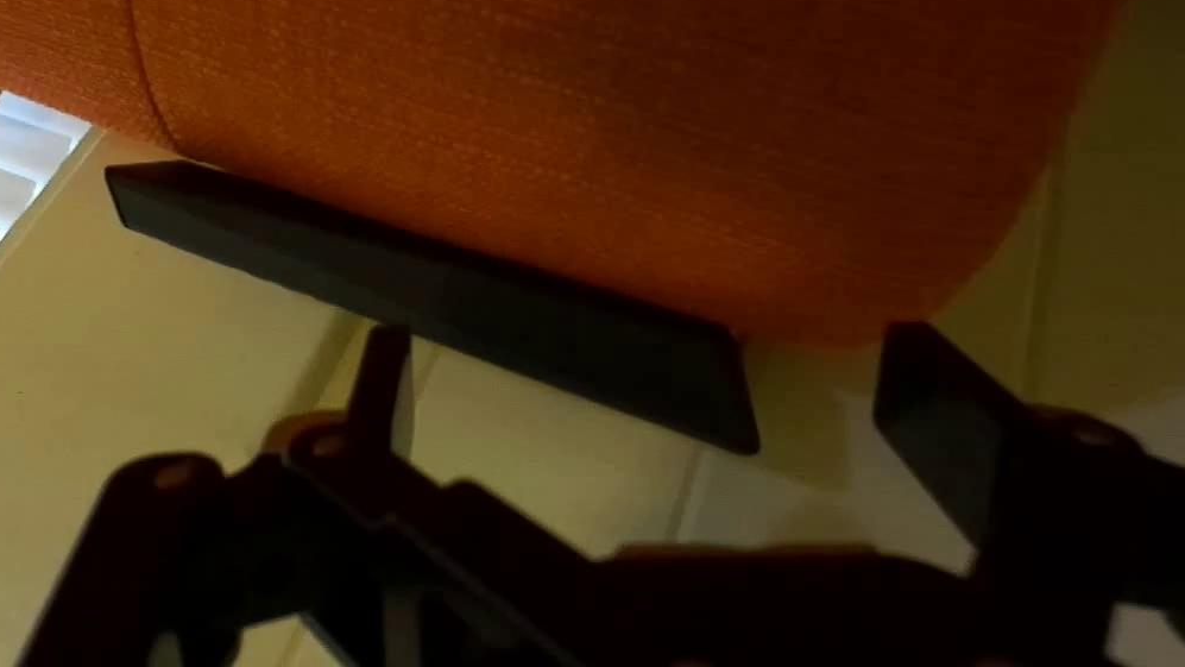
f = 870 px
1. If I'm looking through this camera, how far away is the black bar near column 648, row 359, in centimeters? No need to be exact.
about 22 cm
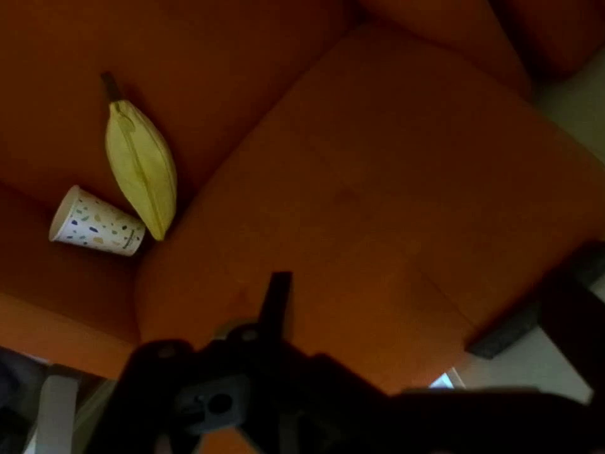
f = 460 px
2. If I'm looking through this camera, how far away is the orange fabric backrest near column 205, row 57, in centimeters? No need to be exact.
about 67 cm
